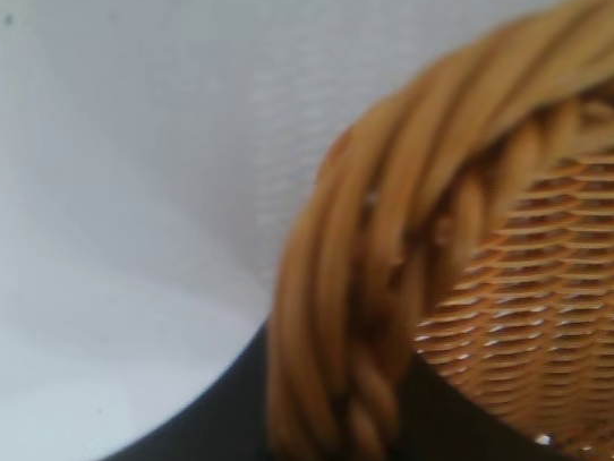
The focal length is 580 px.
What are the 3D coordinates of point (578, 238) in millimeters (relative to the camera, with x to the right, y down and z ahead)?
(76, 2, 161)

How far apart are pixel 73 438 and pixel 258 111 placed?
0.142 metres

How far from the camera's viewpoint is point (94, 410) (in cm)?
22.3

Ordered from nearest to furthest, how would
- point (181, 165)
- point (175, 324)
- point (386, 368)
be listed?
point (386, 368) < point (181, 165) < point (175, 324)

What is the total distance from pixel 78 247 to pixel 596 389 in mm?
173

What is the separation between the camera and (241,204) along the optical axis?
0.658 ft

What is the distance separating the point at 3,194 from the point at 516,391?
0.168 m

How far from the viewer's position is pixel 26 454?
225 millimetres

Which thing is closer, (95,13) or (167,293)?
(95,13)

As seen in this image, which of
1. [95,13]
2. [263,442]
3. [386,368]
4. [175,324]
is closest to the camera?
[263,442]

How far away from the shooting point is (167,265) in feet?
0.669

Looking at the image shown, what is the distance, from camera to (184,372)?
0.225 m

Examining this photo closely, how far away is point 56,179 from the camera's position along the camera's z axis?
0.183 m

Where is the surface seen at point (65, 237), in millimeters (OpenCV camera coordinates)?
(-77, 2, 192)

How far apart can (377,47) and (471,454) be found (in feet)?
0.491

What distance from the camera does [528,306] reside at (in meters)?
0.167

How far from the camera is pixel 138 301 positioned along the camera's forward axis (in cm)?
20.7

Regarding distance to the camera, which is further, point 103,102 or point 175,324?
point 175,324

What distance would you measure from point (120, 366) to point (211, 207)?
0.069 metres

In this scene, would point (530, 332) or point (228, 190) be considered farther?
point (228, 190)

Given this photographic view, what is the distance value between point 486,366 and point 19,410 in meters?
0.163

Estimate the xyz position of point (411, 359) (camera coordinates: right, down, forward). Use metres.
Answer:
(0.017, 0.021, 0.093)

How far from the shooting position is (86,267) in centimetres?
19.8
